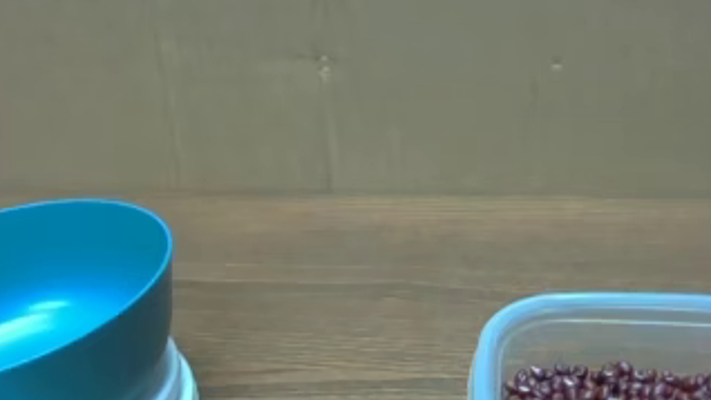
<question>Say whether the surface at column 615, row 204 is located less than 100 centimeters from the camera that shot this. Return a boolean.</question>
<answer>true</answer>
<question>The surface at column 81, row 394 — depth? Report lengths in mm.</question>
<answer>297 millimeters</answer>
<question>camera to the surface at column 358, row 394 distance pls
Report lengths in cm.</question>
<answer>39.7 centimeters</answer>
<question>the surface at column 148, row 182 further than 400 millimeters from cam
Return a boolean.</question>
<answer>true</answer>
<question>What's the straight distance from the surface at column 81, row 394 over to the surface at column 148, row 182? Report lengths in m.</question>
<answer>0.415 meters</answer>
